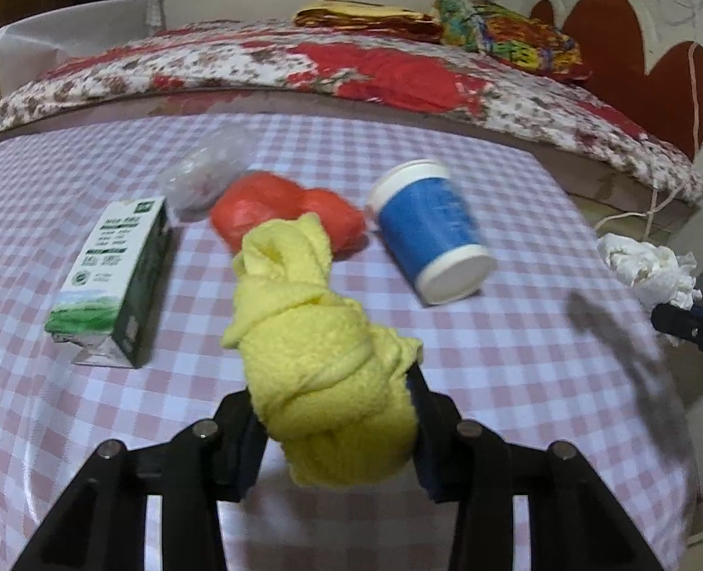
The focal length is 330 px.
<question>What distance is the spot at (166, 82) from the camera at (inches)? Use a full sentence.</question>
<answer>The camera is separated from the spot at (166, 82) by 15.5 in.</answer>
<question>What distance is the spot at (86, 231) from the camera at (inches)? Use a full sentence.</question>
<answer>The camera is separated from the spot at (86, 231) by 9.1 in.</answer>
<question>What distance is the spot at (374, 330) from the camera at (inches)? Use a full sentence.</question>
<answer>The camera is separated from the spot at (374, 330) by 4.2 in.</answer>
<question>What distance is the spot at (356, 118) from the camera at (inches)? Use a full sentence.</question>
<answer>The camera is separated from the spot at (356, 118) by 18.2 in.</answer>
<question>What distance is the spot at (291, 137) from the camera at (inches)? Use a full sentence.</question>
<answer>The camera is separated from the spot at (291, 137) by 15.0 in.</answer>
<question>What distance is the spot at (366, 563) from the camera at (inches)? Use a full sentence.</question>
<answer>The camera is separated from the spot at (366, 563) by 4.5 in.</answer>
